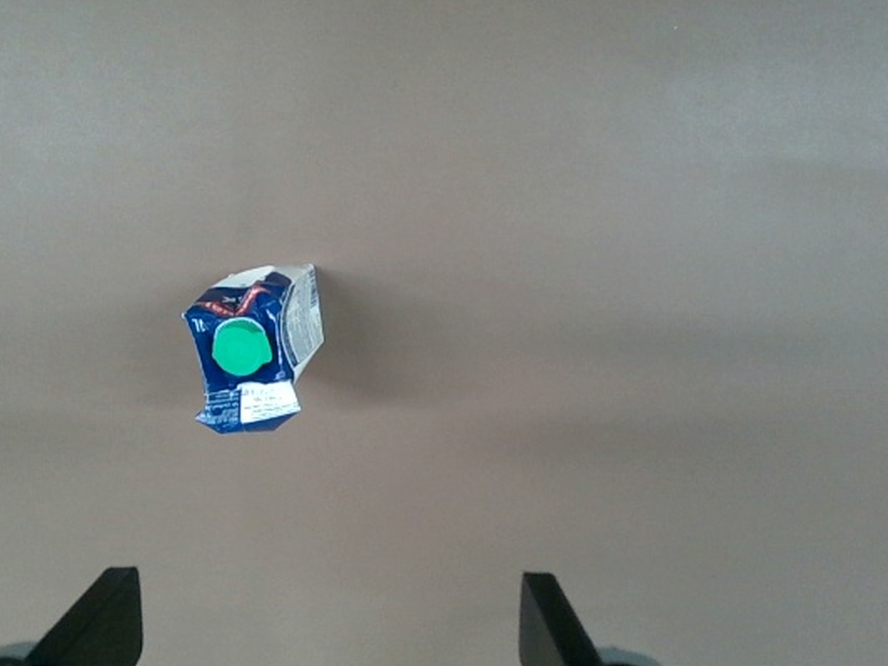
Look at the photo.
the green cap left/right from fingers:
left 6.8 centimeters
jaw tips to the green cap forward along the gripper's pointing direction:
21.8 centimeters
